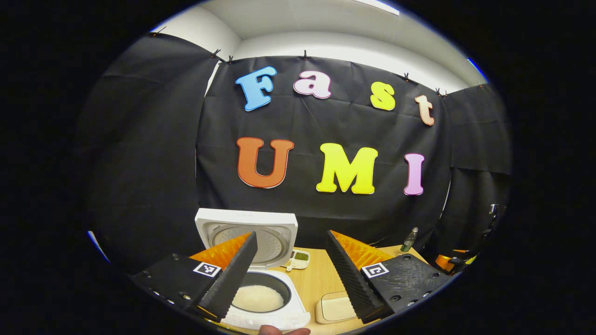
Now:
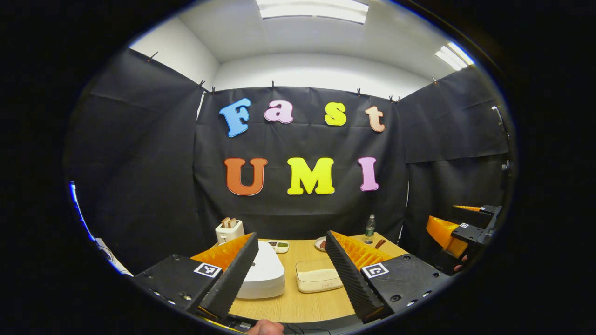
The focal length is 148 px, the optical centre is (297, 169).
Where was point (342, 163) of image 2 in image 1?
[387, 157]
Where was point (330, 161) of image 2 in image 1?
[374, 152]
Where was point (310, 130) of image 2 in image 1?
[352, 111]
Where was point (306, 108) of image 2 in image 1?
[347, 84]
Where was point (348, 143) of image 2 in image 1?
[395, 133]
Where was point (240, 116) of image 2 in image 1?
[262, 86]
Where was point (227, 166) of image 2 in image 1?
[240, 147]
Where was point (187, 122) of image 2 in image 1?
[194, 93]
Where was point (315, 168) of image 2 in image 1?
[355, 159]
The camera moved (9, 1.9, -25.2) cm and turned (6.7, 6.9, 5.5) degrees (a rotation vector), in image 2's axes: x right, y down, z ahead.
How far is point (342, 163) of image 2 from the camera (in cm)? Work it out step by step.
Same point in image 1: (387, 157)
Lens distortion: too large to triangulate
Depth ≈ 106.8 cm
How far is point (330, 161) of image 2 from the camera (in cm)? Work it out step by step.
Same point in image 1: (374, 152)
Lens distortion: too large to triangulate
Depth ≈ 108.0 cm
